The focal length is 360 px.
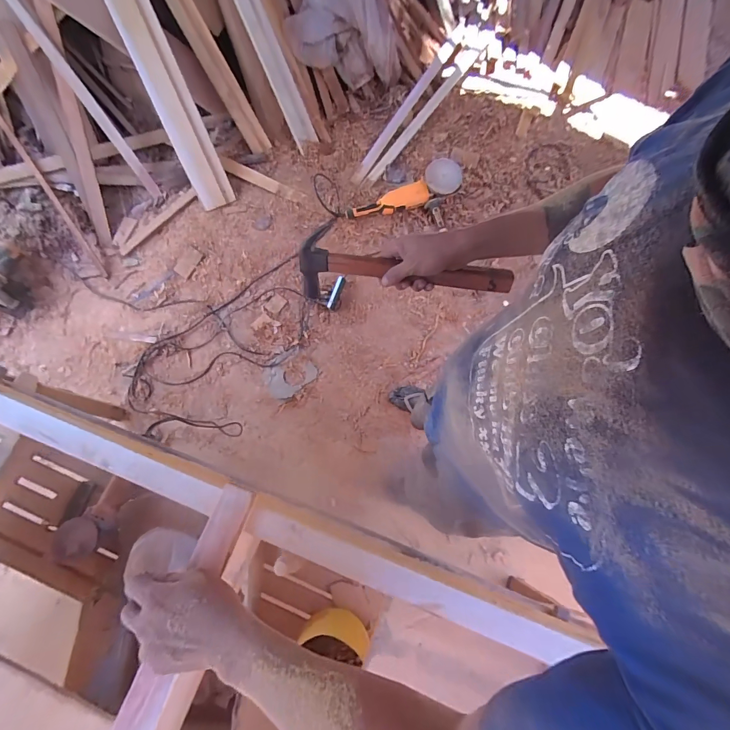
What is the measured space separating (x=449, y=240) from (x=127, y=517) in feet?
3.03

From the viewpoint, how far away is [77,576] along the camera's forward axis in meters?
0.83

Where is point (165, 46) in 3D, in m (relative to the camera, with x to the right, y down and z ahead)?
(-0.836, -1.334, 1.514)

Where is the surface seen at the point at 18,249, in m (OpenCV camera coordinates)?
(-1.469, -0.492, 1.532)

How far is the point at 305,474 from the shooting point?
49.07 inches

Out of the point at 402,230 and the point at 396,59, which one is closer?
the point at 402,230

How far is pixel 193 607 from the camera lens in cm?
35.4

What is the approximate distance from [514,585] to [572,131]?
78.70 inches

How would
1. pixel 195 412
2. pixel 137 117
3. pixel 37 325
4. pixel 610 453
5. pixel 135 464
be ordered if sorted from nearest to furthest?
pixel 610 453, pixel 135 464, pixel 195 412, pixel 37 325, pixel 137 117

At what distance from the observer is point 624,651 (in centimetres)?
17.5

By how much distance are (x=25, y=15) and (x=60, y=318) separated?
1.15 meters

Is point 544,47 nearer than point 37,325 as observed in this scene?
No

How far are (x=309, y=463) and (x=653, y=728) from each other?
1161mm

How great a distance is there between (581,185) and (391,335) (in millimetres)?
1067

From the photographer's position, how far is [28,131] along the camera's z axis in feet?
5.37

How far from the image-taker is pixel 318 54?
1647 mm

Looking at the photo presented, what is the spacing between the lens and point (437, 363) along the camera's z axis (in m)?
1.47

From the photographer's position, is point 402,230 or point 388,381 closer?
point 388,381

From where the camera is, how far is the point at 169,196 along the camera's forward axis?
64.58 inches

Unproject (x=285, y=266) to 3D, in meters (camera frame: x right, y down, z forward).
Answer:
(-0.343, -0.422, 1.556)

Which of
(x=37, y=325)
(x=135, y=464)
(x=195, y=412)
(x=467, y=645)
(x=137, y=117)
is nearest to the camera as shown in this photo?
(x=135, y=464)

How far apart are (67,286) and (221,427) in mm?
1010

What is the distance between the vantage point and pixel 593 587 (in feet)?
0.65
